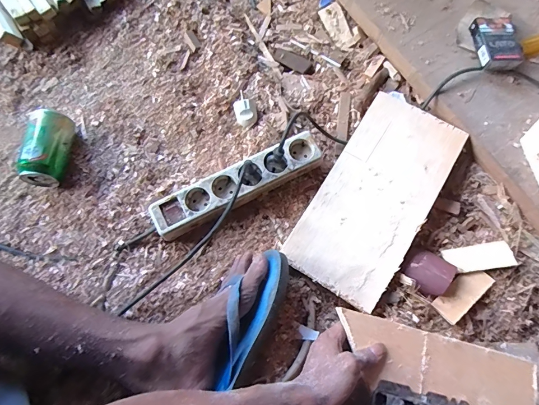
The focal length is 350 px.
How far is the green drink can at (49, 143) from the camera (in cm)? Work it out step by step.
Opposite edges: (55, 110), (34, 185)
Actual size: about 12.2 cm
Size in the image = sqrt((55 - 34)^2 + (185 - 110)^2) = 78 px
Depth = focal length * actual size / size in the image = 350 * 12.2 / 78 = 54.7 cm
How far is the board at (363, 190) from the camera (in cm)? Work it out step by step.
Opposite edges: (430, 113), (322, 286)
Actual size: about 30.9 cm
Size in the image = sqrt((430 - 322)^2 + (286 - 113)^2) = 204 px
Depth = focal length * actual size / size in the image = 350 * 30.9 / 204 = 53.0 cm
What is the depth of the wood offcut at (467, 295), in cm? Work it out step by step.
Opposite edges: (484, 272), (441, 316)
Actual size: about 8.9 cm
Size in the image = sqrt((484 - 441)^2 + (316 - 272)^2) = 62 px
Depth = focal length * actual size / size in the image = 350 * 8.9 / 62 = 50.2 cm
